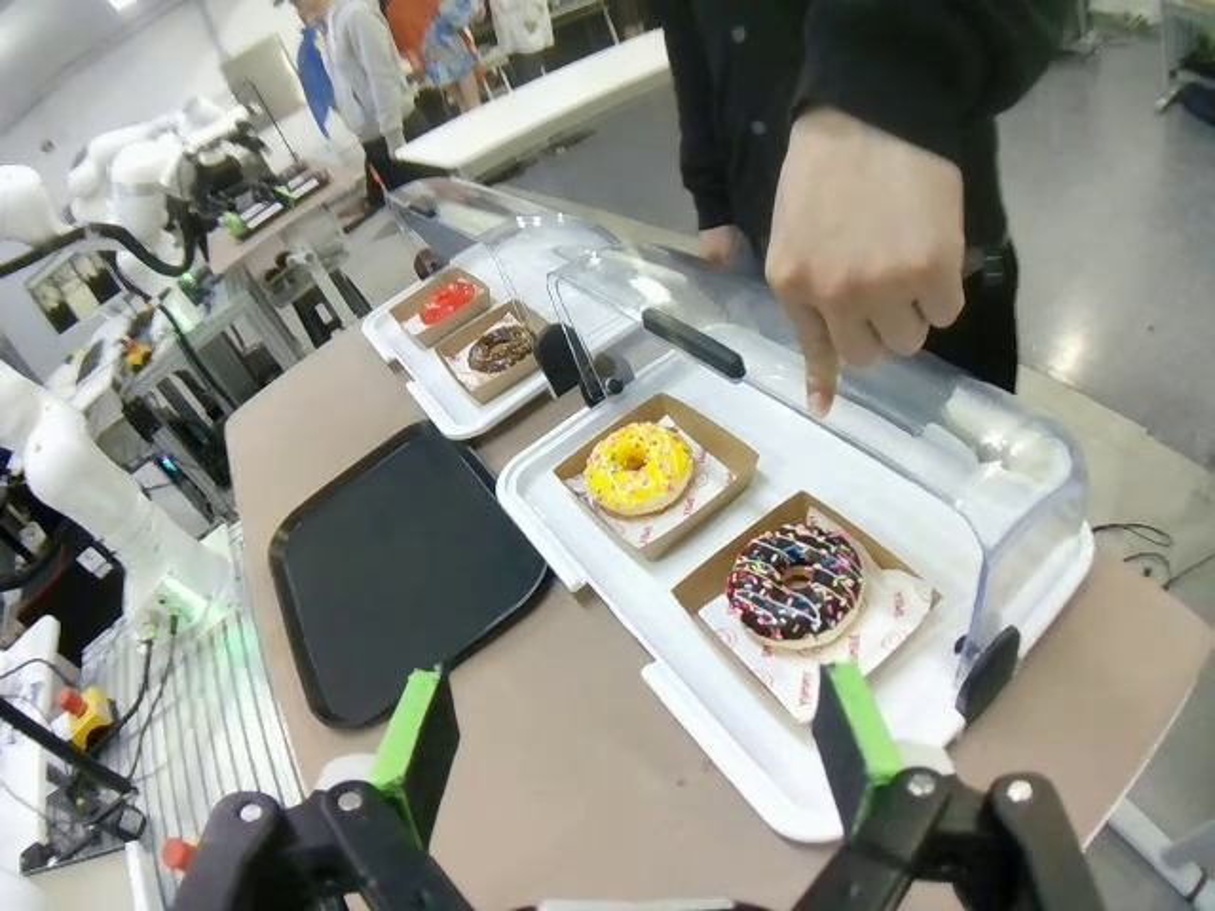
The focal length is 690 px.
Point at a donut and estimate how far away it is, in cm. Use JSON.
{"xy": [638, 469], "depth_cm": 57.6}
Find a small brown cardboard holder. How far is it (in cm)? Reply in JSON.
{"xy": [741, 460], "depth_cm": 55.4}
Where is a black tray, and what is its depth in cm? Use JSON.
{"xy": [403, 564], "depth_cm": 65.2}
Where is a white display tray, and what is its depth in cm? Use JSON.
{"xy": [762, 750], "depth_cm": 40.5}
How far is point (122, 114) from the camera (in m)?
3.42
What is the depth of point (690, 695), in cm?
42.8
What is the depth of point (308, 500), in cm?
76.9
